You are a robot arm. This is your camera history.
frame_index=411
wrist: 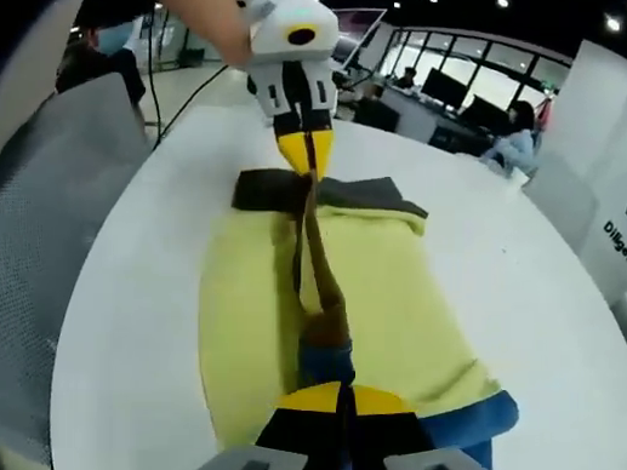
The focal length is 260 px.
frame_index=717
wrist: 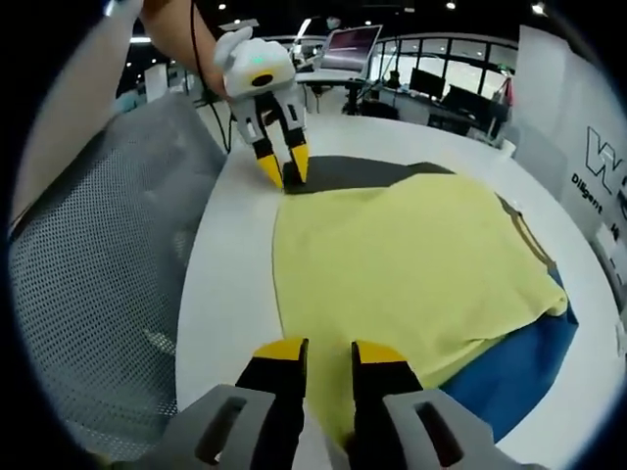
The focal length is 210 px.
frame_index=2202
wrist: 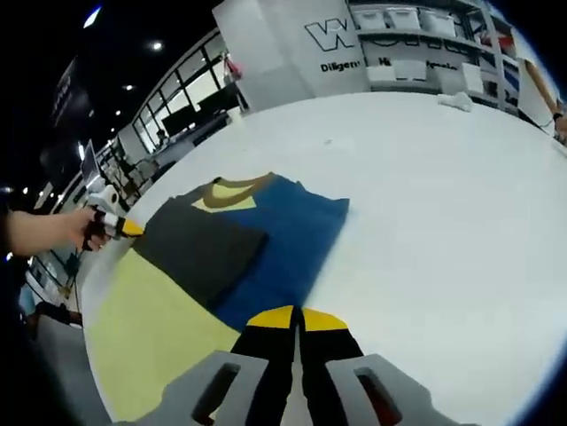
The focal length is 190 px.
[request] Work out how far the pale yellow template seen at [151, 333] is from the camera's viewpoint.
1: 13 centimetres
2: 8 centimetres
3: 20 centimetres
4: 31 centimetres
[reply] 1: 13 centimetres
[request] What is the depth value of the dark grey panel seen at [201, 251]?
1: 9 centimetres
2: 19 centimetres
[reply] 2: 19 centimetres
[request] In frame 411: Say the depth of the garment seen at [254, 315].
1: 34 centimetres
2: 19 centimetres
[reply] 2: 19 centimetres
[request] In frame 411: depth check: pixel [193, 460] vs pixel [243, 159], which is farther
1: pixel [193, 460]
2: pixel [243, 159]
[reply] 2: pixel [243, 159]
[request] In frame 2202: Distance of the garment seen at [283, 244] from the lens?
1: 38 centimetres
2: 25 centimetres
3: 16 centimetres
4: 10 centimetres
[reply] 3: 16 centimetres
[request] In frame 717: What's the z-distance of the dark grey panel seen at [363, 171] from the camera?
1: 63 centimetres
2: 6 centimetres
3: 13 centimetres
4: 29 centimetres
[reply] 4: 29 centimetres
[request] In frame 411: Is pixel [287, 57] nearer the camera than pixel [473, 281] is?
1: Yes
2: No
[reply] 1: Yes
